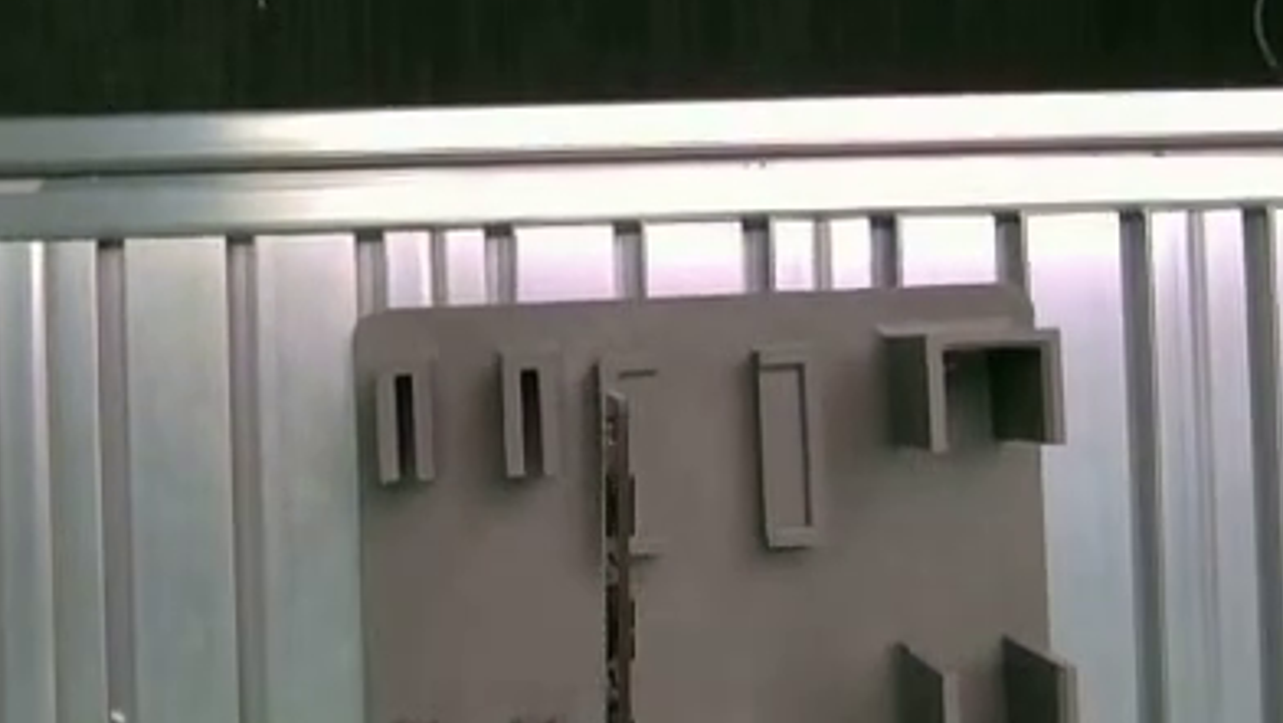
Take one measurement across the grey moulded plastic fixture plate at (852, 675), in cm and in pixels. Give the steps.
True size ≈ 20.5 cm
Edge pixels: (369, 663), (1046, 634)
Apparent size = √((1046 - 369)² + (663 - 634)²) = 678 px
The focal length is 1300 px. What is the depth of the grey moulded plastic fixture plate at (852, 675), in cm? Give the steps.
Depth = focal length × true size / apparent size = 1300 × 20.5 / 678 = 39.3 cm
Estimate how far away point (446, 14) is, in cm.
120.3
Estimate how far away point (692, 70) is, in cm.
121.2
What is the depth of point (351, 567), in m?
0.39
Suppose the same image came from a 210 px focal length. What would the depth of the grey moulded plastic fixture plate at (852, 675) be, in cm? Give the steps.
Depth = focal length × true size / apparent size = 210 × 20.5 / 678 = 6.3 cm
